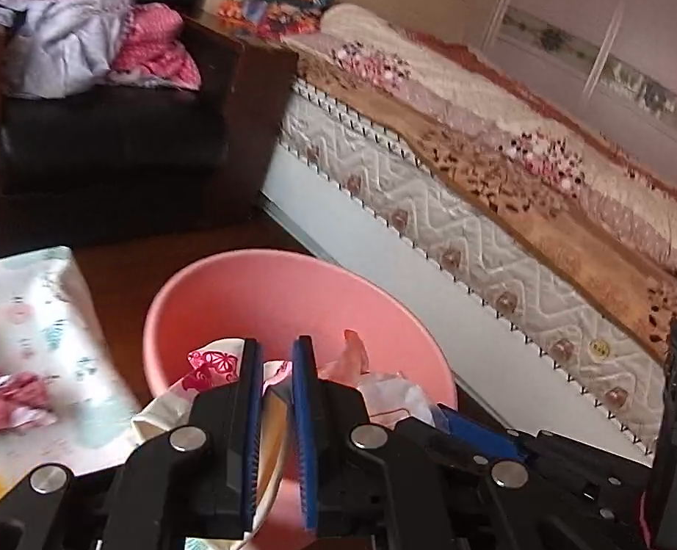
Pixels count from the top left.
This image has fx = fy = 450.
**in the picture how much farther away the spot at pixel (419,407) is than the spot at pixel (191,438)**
Approximately 5.9 inches.

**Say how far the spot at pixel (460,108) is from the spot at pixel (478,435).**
Approximately 43.1 inches.

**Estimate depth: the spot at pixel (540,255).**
Approximately 31.9 inches.

